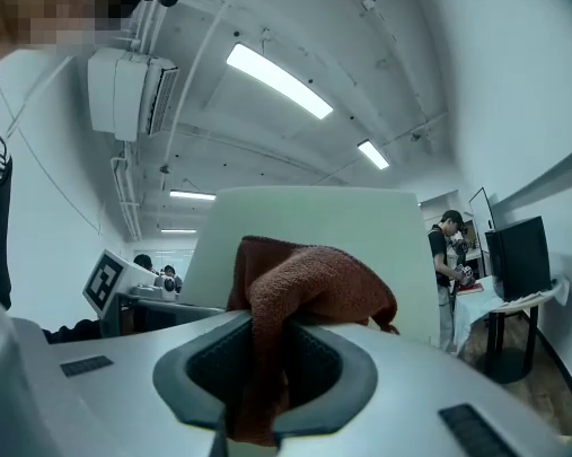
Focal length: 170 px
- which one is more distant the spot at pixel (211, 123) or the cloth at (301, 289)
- The spot at pixel (211, 123)
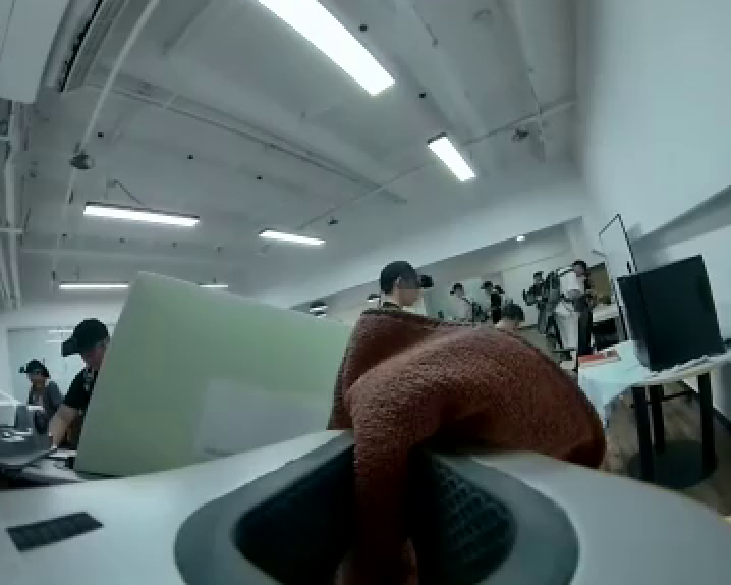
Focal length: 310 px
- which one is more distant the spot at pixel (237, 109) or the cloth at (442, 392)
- The spot at pixel (237, 109)
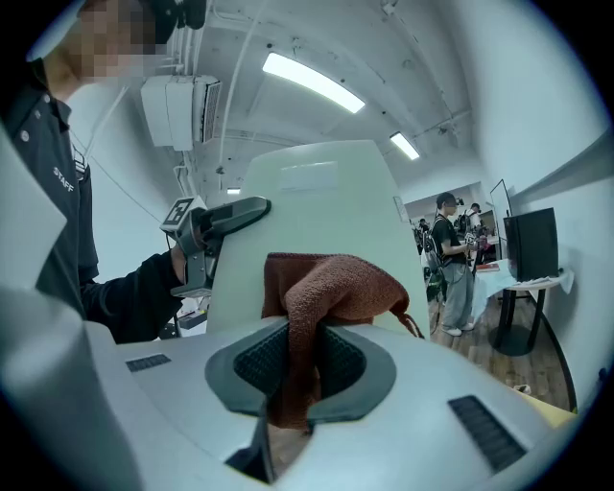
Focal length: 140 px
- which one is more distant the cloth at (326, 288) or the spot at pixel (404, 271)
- The spot at pixel (404, 271)
